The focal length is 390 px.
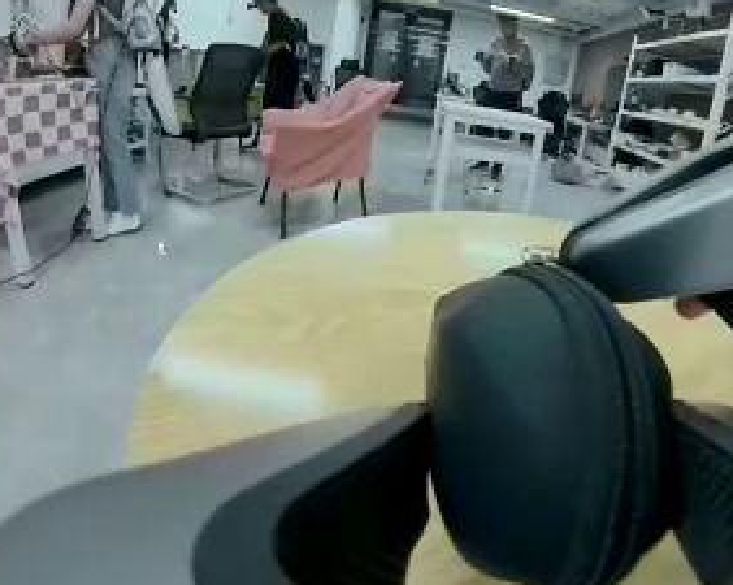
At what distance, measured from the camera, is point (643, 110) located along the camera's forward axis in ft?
10.851

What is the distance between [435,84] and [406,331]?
5996 millimetres

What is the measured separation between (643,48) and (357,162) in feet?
11.895

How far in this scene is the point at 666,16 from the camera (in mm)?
2642

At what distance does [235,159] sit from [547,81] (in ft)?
13.851

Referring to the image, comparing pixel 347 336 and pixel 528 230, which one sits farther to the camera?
pixel 528 230

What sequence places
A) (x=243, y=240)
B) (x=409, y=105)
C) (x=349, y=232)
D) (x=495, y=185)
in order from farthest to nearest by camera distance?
(x=409, y=105)
(x=495, y=185)
(x=243, y=240)
(x=349, y=232)

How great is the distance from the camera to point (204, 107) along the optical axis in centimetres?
238.7

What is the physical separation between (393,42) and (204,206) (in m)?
4.251

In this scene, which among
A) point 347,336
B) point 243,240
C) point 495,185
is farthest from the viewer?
point 495,185

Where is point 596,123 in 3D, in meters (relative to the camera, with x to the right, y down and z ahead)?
(2.900, -2.243, 4.245)

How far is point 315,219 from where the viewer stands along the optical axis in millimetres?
2517

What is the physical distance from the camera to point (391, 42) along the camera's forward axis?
5270 millimetres

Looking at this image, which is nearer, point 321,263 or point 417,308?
point 417,308

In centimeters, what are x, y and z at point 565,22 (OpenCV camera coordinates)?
(245.6, -378.8, 416.3)

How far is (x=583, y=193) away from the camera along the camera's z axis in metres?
3.704

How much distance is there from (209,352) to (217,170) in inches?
126.23

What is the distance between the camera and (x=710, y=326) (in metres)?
0.254

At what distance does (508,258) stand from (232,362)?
260 mm

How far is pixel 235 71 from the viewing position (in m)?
2.375

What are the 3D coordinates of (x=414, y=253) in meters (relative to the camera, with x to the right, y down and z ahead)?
(0.044, -0.036, 0.379)

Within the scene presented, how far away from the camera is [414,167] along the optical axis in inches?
158.99

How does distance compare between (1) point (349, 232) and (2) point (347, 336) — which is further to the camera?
(1) point (349, 232)
